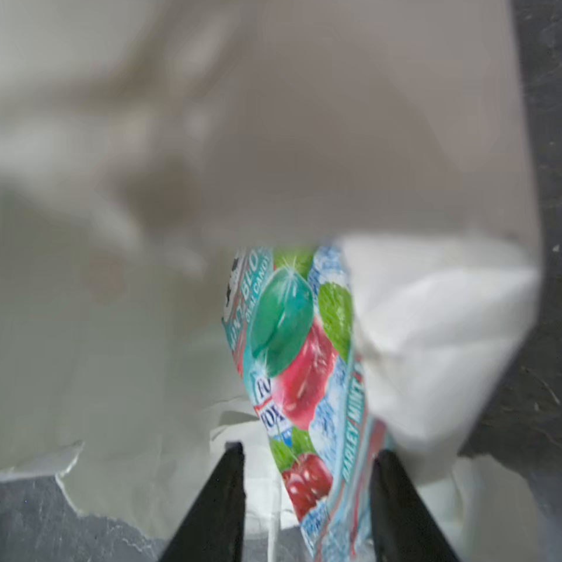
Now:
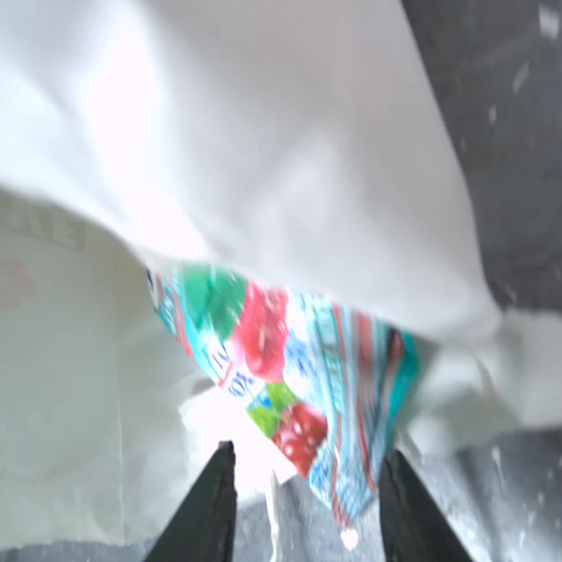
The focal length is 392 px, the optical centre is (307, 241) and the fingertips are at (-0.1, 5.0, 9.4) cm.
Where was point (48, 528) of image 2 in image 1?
[105, 506]
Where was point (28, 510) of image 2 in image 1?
[93, 487]
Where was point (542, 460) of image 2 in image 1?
out of view
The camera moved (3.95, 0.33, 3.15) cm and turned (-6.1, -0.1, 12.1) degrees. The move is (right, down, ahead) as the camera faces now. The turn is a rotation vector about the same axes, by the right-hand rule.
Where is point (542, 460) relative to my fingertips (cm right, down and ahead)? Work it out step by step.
In image 1: out of view, so can't triangulate
Estimated depth ≈ 11.2 cm
Right of the camera ≈ 6.8 cm
Down from the camera ≈ 5.9 cm
Offset = (right, down, depth) − fingertips = (6.8, 5.9, 11.2) − (-0.1, 5.0, 9.4) = (6.9, 0.9, 1.8) cm
Between the fingers? no
